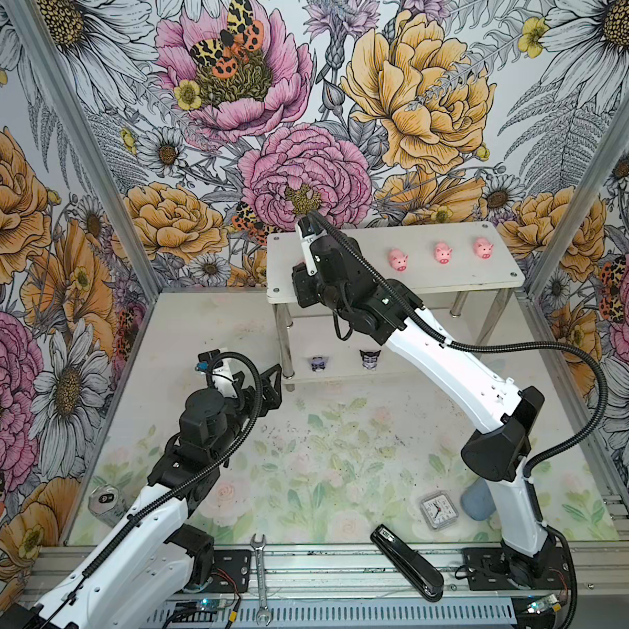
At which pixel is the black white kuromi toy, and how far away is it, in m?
(368, 360), 0.938 m
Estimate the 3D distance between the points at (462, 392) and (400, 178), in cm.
66.0
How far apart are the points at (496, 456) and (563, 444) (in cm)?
9.3
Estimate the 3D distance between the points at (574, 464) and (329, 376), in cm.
58.3
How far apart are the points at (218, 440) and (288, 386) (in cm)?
39.2
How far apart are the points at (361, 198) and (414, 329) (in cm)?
60.9
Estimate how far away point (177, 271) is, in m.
1.21
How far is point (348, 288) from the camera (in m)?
0.55
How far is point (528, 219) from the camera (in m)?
1.10
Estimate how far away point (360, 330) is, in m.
0.55
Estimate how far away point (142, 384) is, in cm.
101.5
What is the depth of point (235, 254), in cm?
116.6
